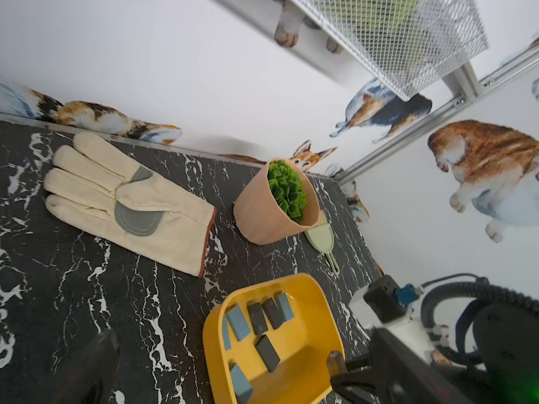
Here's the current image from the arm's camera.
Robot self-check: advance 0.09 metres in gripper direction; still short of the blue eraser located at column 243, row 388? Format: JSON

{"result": true}

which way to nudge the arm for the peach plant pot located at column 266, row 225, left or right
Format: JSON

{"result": "right"}

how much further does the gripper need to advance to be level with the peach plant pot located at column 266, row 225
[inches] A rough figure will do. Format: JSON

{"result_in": 12}

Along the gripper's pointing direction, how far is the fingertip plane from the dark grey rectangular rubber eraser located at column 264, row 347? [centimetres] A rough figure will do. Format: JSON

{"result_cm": 20}

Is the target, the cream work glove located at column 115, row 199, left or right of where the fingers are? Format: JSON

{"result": "left"}

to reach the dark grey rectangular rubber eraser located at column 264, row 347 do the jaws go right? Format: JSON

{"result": true}

